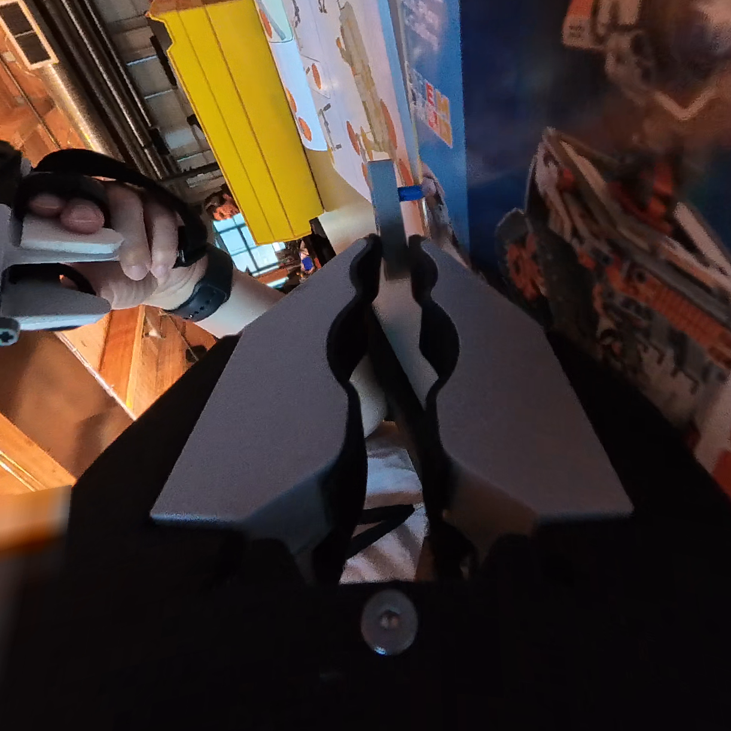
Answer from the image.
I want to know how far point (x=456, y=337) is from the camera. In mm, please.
94 millimeters
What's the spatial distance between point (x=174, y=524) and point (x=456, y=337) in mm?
56 millimeters
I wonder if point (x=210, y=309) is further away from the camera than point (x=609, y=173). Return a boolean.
True
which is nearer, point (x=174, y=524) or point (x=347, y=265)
Point (x=174, y=524)
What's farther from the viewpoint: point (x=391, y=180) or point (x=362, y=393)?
Point (x=362, y=393)
